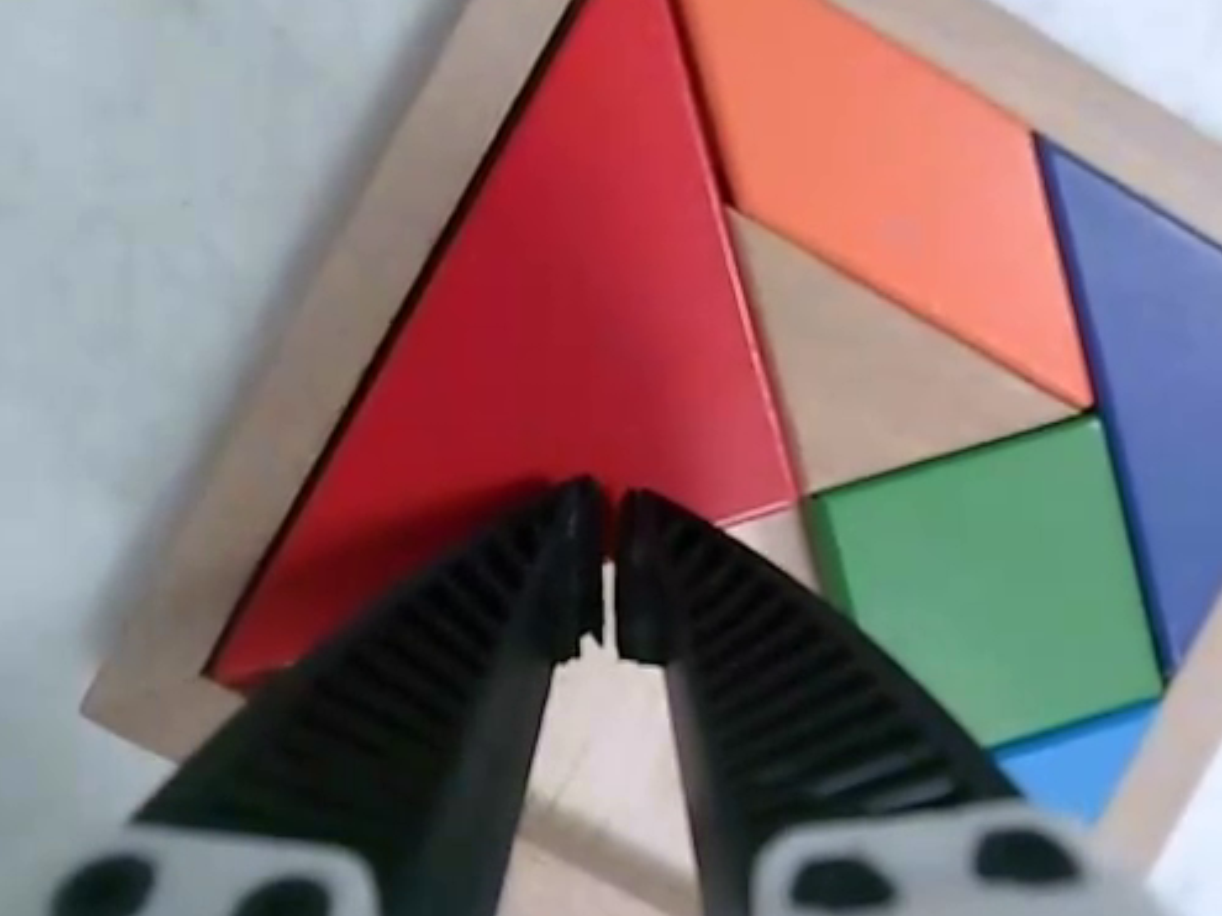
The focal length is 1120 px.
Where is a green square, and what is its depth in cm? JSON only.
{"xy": [976, 561], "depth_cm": 13.1}
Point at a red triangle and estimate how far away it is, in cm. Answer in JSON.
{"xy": [559, 339], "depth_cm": 12.6}
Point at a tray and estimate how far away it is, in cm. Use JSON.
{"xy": [396, 253], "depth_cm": 12.6}
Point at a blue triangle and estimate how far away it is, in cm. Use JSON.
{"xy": [1186, 366], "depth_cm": 13.2}
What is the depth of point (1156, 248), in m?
0.13
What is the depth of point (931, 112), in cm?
12.7
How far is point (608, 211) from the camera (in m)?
0.12
